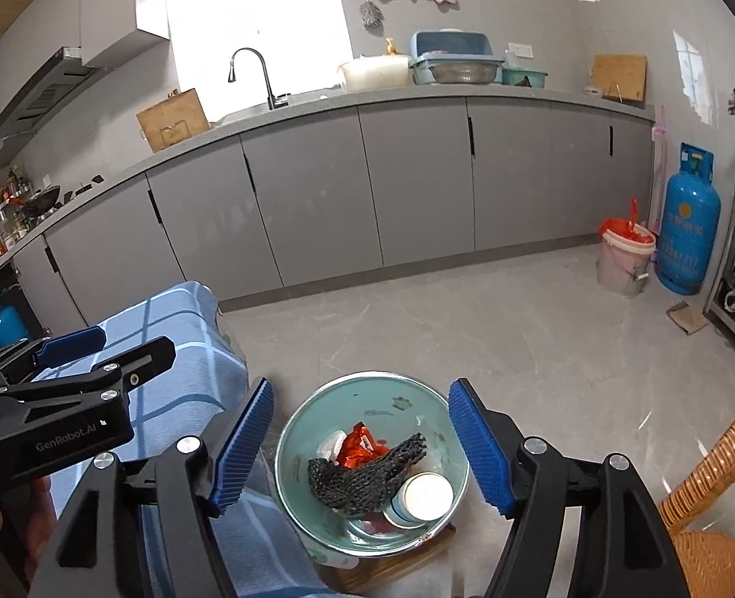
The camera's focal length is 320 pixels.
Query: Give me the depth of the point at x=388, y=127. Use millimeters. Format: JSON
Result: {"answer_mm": 997}
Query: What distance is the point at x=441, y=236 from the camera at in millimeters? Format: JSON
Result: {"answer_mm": 1253}
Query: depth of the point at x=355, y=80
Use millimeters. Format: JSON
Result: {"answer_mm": 917}
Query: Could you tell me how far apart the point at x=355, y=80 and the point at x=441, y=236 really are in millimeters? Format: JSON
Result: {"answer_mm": 700}
